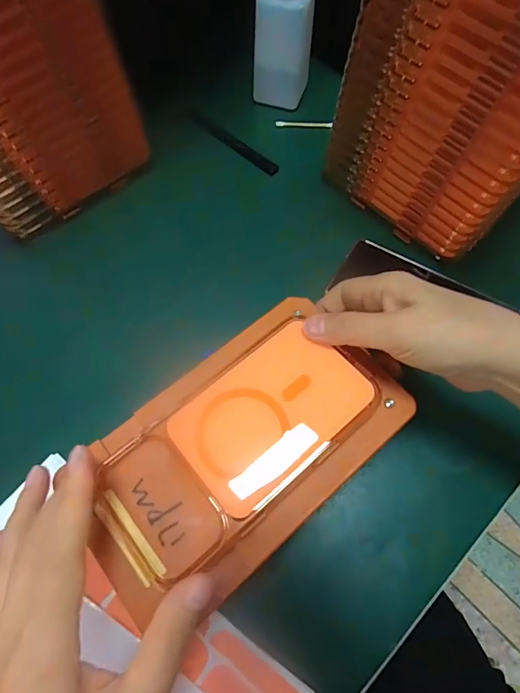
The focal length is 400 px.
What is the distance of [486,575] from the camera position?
0.935 meters

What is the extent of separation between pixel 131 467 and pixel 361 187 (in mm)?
322

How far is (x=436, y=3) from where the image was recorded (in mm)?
243

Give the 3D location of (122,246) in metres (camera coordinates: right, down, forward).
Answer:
(-0.188, -0.137, 0.551)

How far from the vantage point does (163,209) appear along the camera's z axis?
56.2cm

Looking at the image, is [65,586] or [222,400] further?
[222,400]

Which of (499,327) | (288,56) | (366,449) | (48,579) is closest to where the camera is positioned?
(48,579)

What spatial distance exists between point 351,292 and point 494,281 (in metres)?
0.661

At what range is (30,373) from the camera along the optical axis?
1.999 feet

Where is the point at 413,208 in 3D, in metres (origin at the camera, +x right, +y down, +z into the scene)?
(0.134, -0.121, 0.353)

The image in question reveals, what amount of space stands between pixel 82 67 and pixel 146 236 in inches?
10.28

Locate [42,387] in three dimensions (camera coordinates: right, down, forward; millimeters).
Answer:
(-335, 63, 621)

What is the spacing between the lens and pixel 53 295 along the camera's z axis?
2.190 ft

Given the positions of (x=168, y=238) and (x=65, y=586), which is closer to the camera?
(x=65, y=586)

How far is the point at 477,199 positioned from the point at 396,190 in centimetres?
7.1

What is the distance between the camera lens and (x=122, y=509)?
0.723ft

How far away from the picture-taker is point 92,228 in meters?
0.529

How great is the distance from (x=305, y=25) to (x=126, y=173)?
0.232m

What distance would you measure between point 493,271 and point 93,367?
774mm

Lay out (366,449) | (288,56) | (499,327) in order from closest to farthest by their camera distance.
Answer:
(499,327) < (366,449) < (288,56)

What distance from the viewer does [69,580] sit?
0.166 m

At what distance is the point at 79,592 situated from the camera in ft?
0.549

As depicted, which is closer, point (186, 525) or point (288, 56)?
point (186, 525)
